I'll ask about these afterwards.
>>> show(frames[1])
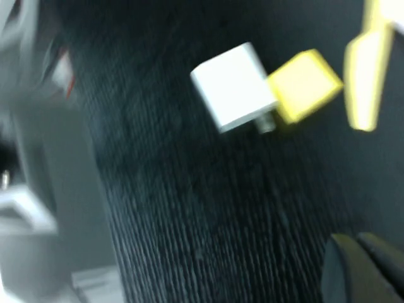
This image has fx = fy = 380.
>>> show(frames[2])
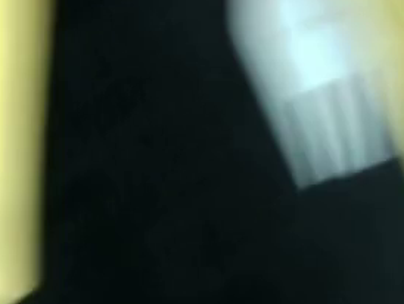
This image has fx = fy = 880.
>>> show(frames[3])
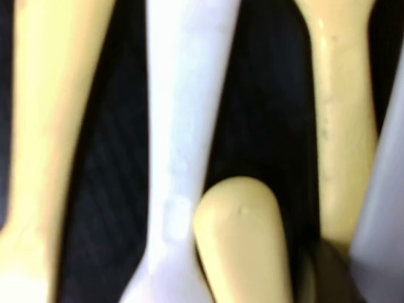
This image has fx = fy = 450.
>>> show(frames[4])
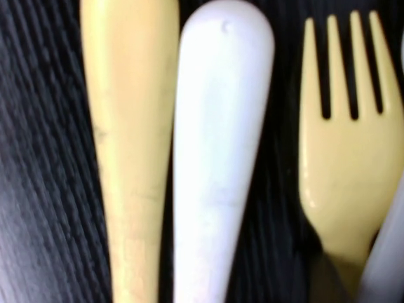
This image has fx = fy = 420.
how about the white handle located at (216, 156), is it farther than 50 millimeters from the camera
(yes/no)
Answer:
Yes
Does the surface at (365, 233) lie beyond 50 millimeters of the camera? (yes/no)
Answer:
Yes
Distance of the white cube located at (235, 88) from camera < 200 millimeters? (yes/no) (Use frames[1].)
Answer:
No
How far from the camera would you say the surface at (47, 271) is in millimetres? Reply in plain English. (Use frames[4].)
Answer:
119 millimeters from the camera.
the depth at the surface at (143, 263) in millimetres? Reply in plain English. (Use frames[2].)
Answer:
Around 219 millimeters.
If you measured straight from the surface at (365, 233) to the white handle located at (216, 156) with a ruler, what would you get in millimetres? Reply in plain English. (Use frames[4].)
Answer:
I get 42 millimeters.
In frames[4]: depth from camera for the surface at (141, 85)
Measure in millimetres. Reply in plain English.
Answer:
Estimated at 96 millimeters.
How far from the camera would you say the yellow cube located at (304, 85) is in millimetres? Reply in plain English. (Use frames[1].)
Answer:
313 millimeters, roughly.
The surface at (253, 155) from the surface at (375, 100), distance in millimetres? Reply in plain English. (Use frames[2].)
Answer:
My estimate is 34 millimeters.
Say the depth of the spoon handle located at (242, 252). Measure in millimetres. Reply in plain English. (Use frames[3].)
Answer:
Roughly 112 millimeters.
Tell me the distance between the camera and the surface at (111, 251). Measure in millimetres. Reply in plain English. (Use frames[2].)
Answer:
It's 217 millimeters away.
